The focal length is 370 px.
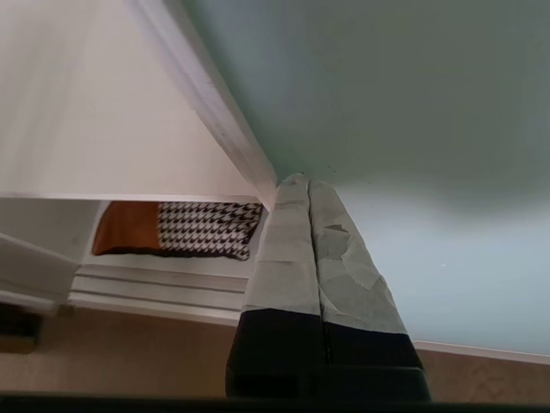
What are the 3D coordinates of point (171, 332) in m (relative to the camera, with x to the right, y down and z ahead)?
(-0.258, 0.316, 0.920)

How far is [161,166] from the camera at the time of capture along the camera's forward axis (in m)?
0.437

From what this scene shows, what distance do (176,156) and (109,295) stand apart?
0.639 metres

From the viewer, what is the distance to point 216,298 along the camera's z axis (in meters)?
0.857

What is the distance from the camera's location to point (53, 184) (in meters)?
0.472

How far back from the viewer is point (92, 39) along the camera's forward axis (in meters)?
0.565

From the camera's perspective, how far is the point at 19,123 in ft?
1.759

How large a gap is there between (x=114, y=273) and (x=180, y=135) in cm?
63.7

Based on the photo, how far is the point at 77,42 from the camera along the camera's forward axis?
1.877 feet

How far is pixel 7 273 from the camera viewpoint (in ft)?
2.631

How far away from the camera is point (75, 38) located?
578 mm

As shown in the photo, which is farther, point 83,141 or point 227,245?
point 227,245

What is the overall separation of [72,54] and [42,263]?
0.546 m

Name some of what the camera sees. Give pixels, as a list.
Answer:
- door (452, 172)

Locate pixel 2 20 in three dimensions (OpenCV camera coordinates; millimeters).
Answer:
(-489, -333, 656)

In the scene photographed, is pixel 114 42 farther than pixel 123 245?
No

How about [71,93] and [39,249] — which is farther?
[39,249]

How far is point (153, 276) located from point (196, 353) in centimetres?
21.4
